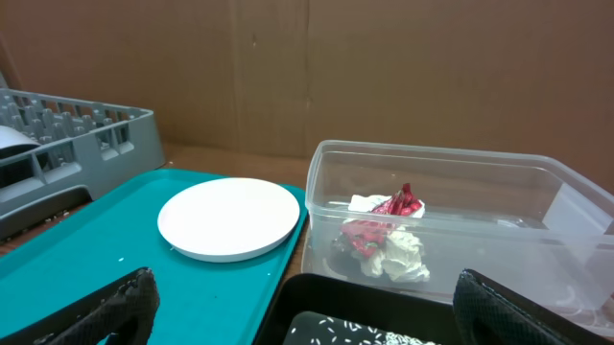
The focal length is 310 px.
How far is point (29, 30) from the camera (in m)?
0.692
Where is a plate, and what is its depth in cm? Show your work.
Position in the image: (228, 218)
Opposite edges: (157, 220), (296, 220)
Size in pixels = 296 − 157 = 139 px
Actual size ≈ 17.7 cm
Depth = focal length × actual size ÷ size in pixels = 310 × 17.7 ÷ 139 = 39.5 cm
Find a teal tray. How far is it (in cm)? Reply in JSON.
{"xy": [107, 242], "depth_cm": 38.3}
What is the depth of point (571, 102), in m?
0.492
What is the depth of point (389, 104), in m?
0.563
